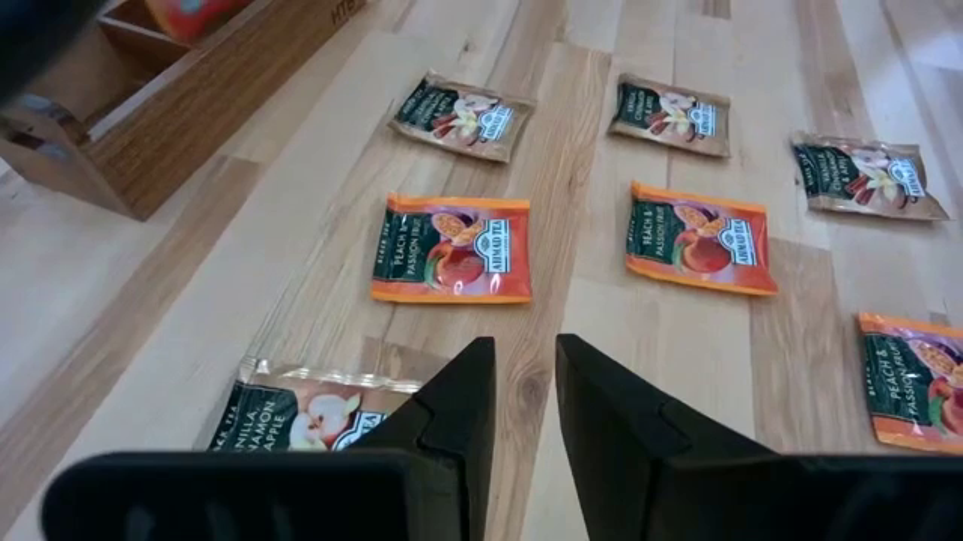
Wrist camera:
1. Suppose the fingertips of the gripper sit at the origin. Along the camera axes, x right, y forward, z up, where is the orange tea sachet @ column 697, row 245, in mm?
[99, 140, 34]
